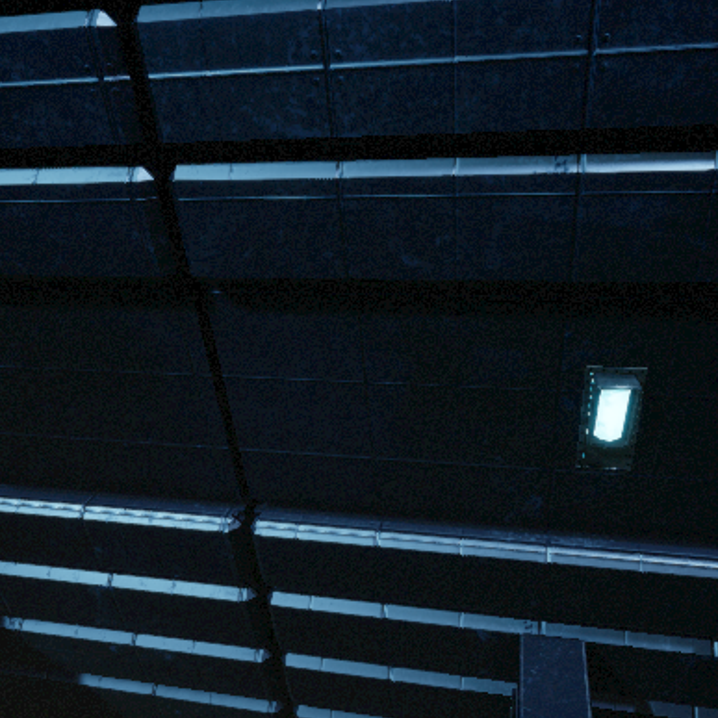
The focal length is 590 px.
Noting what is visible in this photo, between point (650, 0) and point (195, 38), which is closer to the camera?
point (650, 0)

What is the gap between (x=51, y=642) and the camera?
7.28 meters

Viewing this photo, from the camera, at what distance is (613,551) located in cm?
479

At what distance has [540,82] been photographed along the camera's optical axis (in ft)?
10.9

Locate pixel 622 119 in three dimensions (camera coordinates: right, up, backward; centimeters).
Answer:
(151, 135, -331)

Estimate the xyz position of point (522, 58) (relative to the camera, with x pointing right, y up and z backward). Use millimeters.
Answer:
(925, 1671, -3312)

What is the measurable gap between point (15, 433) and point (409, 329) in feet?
13.5

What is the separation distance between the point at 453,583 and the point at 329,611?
137cm

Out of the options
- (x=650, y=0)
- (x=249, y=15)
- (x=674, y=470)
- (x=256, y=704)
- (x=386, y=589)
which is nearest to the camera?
(x=650, y=0)

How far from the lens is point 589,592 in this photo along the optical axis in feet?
16.2

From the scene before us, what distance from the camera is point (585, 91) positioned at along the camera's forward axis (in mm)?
3299

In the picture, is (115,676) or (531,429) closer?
(531,429)

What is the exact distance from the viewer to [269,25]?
11.8ft

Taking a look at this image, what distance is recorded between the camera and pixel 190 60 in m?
3.80

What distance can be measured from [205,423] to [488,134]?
135 inches

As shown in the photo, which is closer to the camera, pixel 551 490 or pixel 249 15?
pixel 249 15

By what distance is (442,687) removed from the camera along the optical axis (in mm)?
5979

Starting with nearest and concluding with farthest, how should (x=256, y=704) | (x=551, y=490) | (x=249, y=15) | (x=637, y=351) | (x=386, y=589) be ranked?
1. (x=249, y=15)
2. (x=637, y=351)
3. (x=551, y=490)
4. (x=386, y=589)
5. (x=256, y=704)

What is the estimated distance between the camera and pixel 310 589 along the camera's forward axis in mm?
5758

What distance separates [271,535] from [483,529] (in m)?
1.95

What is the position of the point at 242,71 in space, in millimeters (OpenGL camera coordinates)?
(-689, 1737, -3745)

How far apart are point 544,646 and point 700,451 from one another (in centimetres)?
227

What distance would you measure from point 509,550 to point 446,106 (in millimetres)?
3560
